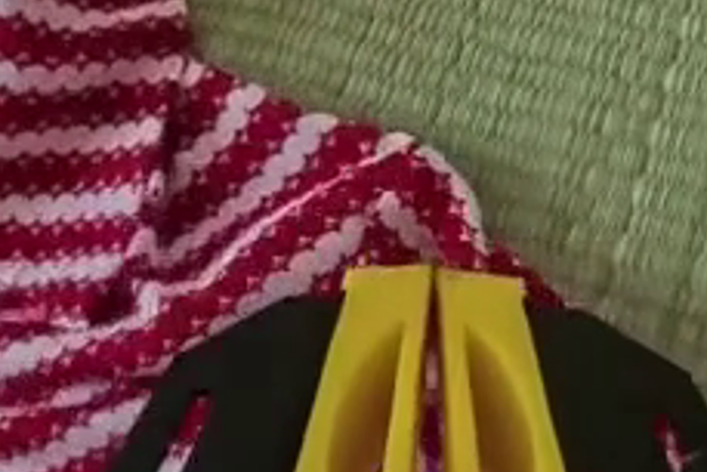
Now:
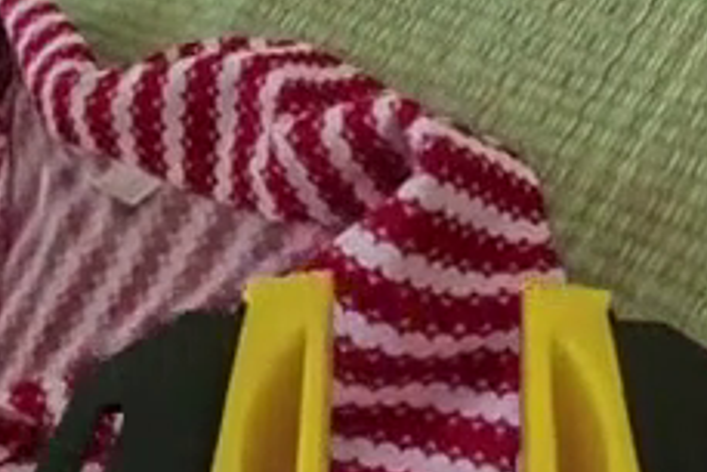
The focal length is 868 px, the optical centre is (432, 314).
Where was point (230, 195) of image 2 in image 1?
out of view
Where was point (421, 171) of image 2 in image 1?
out of view
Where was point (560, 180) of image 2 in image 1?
out of view
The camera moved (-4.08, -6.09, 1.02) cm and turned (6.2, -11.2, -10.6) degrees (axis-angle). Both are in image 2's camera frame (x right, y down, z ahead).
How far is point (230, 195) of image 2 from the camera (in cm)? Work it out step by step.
In image 1: out of view, so can't triangulate
Estimated depth: about 26.4 cm
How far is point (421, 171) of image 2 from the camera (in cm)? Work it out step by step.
In image 1: out of view, so can't triangulate
Estimated depth: about 21.0 cm
